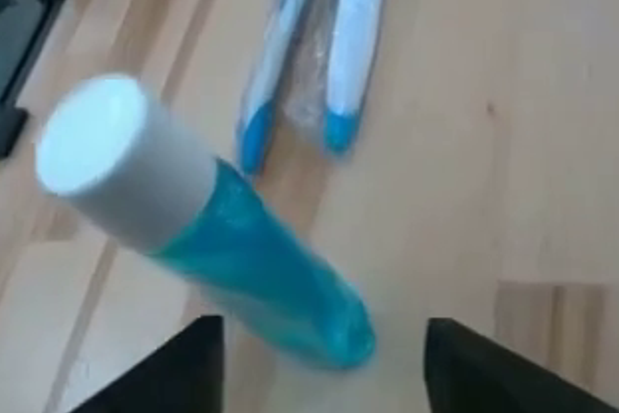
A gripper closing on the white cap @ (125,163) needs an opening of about 28 mm.
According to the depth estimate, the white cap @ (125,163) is 92 mm from the camera.
